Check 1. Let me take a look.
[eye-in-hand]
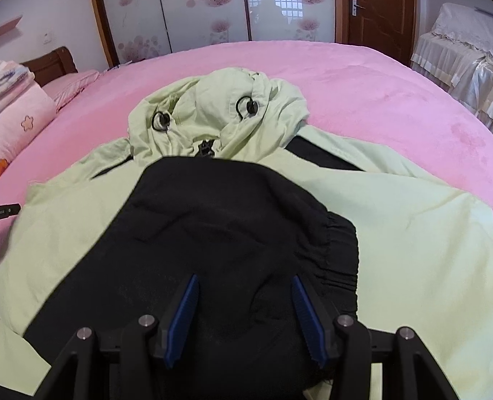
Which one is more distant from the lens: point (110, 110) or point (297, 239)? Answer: Point (110, 110)
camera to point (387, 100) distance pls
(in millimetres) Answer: ~316 millimeters
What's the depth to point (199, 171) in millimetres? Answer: ~169 millimeters
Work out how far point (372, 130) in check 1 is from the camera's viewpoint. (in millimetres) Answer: ~240 millimeters
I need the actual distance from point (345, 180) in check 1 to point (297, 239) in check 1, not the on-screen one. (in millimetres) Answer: ~71 millimeters
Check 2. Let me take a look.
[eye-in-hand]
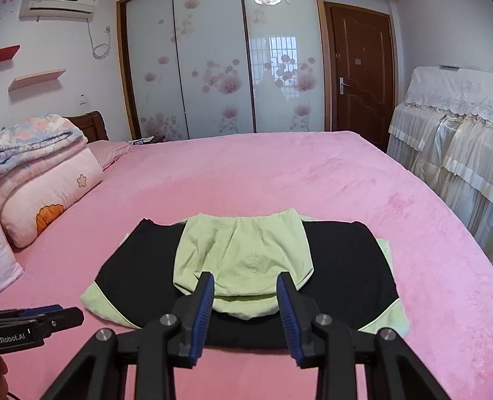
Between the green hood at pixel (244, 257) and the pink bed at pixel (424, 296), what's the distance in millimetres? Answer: ~347 millimeters
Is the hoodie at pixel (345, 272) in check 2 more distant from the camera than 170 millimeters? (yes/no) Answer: Yes
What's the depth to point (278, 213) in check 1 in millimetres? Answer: ~145 millimeters
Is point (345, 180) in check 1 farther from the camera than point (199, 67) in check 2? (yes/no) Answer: No
